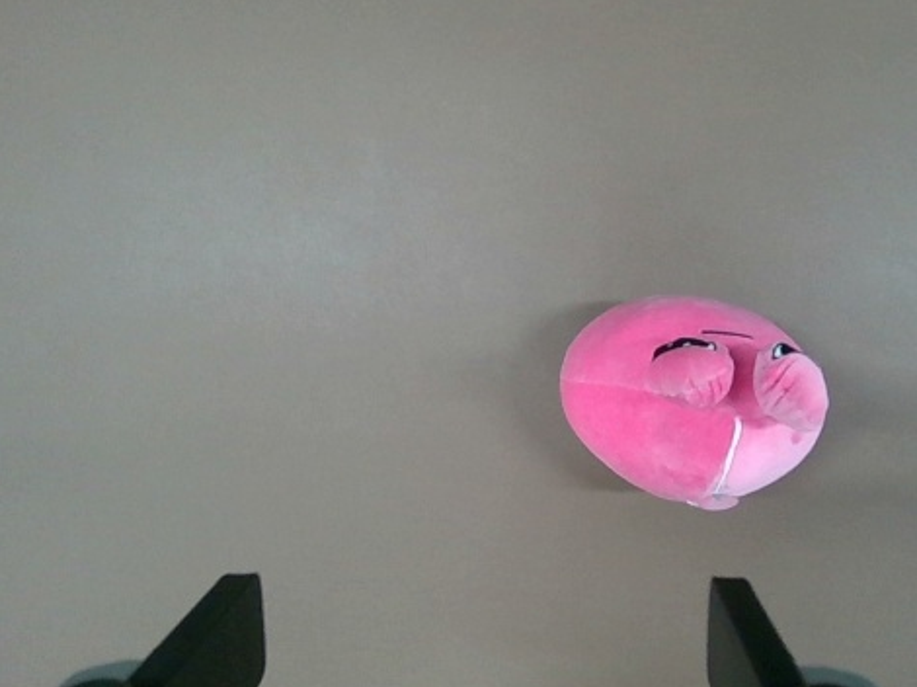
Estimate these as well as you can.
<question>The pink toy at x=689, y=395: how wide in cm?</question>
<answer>18.2</answer>
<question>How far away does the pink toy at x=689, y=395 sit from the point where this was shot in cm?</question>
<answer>44.2</answer>
